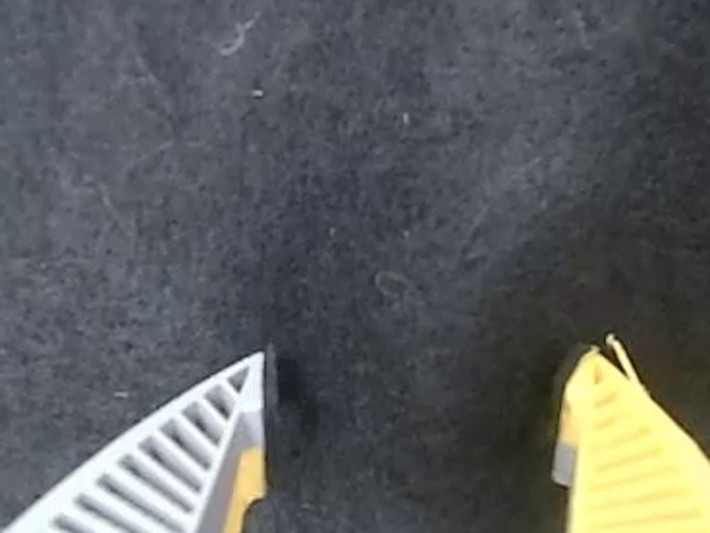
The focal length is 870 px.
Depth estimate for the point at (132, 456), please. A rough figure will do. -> 0.11 m, roughly.
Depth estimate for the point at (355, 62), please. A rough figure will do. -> 0.12 m, roughly.
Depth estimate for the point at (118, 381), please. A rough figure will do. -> 0.14 m, roughly.
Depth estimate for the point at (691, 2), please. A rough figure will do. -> 0.12 m, roughly.
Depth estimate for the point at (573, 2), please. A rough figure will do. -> 0.12 m, roughly.
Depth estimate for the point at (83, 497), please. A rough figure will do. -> 0.10 m, roughly.
